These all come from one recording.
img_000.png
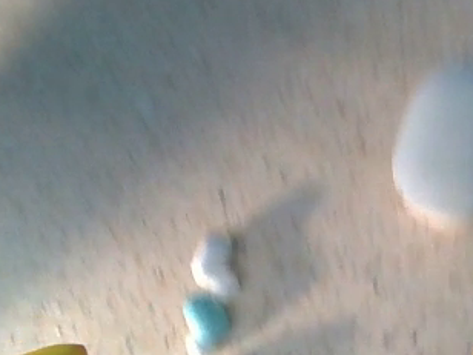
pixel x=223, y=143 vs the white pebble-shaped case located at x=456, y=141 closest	The white pebble-shaped case located at x=456, y=141
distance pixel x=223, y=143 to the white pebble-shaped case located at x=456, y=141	11 cm
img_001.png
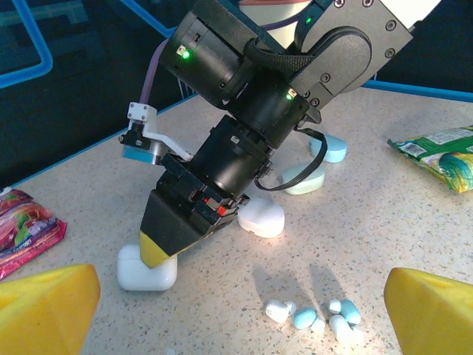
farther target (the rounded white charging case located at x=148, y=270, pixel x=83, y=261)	Pixel x=83, y=261
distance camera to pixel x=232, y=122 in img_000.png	29 cm
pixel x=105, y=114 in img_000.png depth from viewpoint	33 cm
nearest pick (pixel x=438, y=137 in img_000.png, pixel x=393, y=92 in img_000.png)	Pixel x=438, y=137 in img_000.png
